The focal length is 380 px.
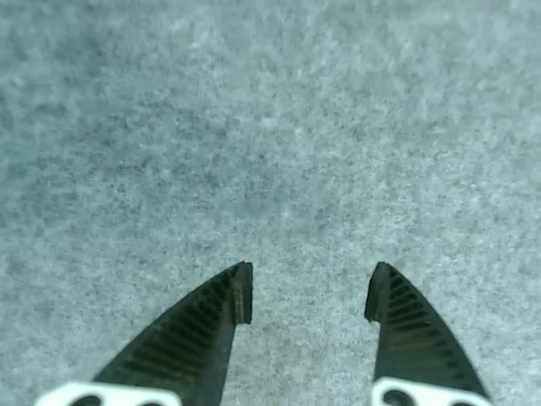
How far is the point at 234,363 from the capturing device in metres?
0.156

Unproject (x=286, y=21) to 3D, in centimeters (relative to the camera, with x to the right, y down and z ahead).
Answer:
(0.2, -6.3, 13.2)

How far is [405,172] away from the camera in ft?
0.468

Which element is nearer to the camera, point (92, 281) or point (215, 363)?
point (215, 363)

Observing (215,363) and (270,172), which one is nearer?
(215,363)

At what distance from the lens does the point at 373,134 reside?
0.458 ft

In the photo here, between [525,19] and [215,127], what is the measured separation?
117 millimetres

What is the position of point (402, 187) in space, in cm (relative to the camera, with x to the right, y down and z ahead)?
(4.6, -0.6, 14.4)

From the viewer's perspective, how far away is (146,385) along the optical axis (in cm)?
7.8

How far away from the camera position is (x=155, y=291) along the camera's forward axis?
0.492ft

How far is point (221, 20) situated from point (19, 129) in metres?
0.082

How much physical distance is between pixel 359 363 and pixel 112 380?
108 millimetres

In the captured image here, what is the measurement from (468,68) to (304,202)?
75 mm

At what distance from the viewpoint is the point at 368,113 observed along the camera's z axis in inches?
5.45

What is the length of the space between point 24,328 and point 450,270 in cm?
17.0

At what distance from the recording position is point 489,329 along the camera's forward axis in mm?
156

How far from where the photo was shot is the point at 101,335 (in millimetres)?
153

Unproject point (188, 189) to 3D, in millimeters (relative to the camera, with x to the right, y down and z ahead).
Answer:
(-35, -5, 142)

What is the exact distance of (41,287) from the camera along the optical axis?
14.9 centimetres

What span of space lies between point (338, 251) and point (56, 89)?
0.389 ft

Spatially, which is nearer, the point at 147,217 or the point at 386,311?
the point at 386,311
